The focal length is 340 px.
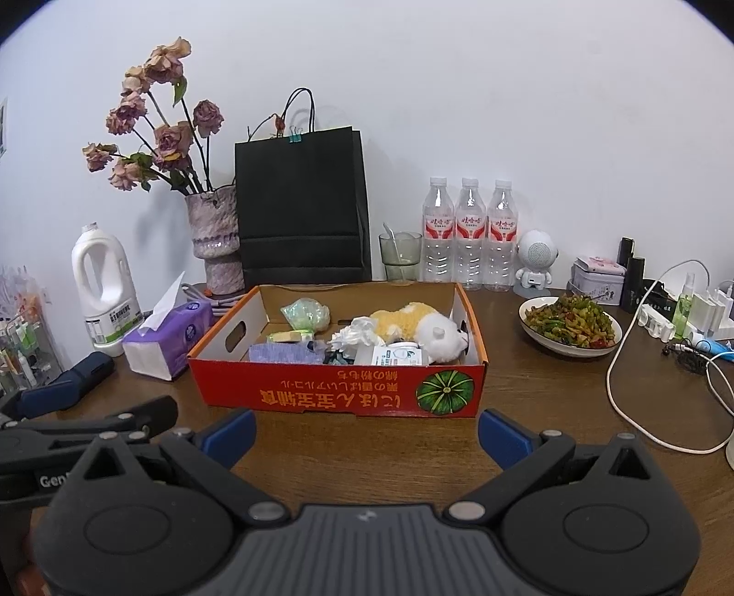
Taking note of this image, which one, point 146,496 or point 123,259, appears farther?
point 123,259

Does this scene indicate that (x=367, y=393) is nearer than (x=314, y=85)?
Yes

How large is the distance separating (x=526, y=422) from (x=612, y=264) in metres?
0.493

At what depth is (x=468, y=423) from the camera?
1.143ft

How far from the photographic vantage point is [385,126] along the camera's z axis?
1.979 ft

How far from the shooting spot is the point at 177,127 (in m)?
0.485

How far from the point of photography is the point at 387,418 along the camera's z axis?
366mm

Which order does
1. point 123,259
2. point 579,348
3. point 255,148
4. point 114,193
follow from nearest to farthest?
1. point 579,348
2. point 123,259
3. point 255,148
4. point 114,193

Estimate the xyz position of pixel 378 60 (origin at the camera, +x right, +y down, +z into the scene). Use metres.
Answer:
(0.020, -0.550, 0.532)

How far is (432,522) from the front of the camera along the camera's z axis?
53 mm

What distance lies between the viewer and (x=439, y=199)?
625mm

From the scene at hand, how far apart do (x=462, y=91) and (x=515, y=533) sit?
2.371 feet

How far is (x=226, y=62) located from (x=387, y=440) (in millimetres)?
857

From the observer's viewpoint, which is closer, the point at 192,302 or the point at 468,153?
the point at 192,302

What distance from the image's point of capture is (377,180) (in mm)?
662

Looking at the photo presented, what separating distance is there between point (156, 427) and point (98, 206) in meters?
1.154

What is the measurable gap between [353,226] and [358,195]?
2.28 inches

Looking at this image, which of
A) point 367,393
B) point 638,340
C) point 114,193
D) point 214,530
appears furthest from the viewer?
point 114,193

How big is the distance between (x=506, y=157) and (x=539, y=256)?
0.698ft

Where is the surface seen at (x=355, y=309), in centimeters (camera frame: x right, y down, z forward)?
(-2.1, -3.5, 54.6)

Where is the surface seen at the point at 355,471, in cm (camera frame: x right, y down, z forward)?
(-1.2, 13.2, 30.3)

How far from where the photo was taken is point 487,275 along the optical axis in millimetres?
665

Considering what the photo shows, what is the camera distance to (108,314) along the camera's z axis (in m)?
0.475
